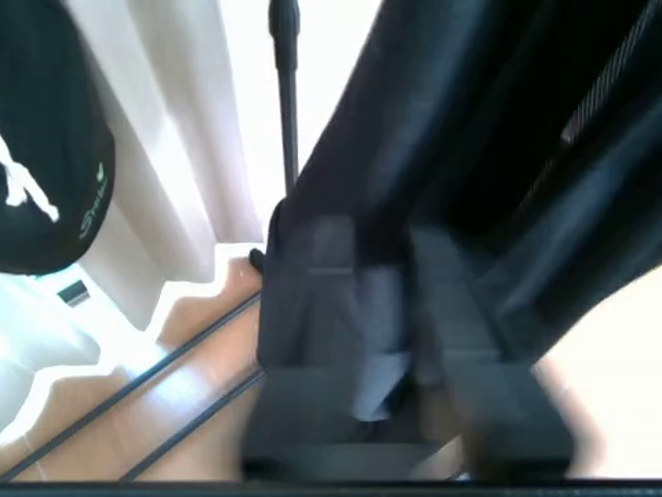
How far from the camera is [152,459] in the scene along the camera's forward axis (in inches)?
37.50

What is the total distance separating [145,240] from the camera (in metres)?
0.919

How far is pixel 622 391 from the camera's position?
1.053m

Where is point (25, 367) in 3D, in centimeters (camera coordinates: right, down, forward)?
(-63.9, 25.0, 94.9)

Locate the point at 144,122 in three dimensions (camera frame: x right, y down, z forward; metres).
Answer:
(-0.279, -0.189, 0.677)

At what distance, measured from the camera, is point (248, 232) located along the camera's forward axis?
1.082 m

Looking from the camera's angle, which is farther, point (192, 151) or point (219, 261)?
point (219, 261)

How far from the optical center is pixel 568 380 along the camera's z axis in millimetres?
1058

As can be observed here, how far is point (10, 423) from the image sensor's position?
983 millimetres

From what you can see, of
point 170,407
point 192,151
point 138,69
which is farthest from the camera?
point 170,407

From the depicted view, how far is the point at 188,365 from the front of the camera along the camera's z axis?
1.059 meters

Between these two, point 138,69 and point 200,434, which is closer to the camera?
point 138,69

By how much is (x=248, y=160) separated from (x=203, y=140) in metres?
0.119

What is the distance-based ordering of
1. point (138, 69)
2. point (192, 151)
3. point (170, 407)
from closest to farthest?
point (138, 69) < point (192, 151) < point (170, 407)

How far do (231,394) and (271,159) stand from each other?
1.753 feet

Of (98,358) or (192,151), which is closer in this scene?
(192,151)

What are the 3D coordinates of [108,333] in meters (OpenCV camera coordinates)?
(-0.535, 0.205, 1.090)

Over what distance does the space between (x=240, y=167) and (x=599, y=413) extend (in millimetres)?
983

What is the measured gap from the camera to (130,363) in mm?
1056

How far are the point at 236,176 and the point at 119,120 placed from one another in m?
0.277

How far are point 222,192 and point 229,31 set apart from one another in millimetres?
348

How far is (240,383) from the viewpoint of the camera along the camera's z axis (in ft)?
3.397

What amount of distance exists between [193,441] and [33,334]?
1.269 ft
